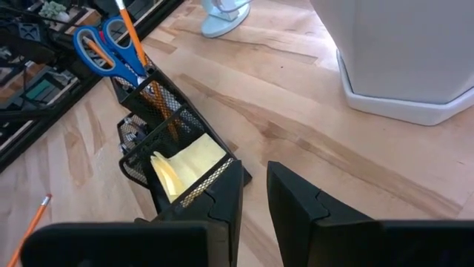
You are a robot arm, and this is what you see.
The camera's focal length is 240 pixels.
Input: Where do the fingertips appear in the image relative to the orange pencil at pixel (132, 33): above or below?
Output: In the image, the fingertips are below the orange pencil at pixel (132, 33).
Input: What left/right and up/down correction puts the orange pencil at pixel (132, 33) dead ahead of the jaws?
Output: Move the gripper 132mm to the left and 64mm up.
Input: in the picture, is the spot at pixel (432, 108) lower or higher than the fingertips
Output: In the picture, the spot at pixel (432, 108) appears higher than the fingertips.
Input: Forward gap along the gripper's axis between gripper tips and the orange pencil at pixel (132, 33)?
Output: Roughly 209mm ahead of the tips.
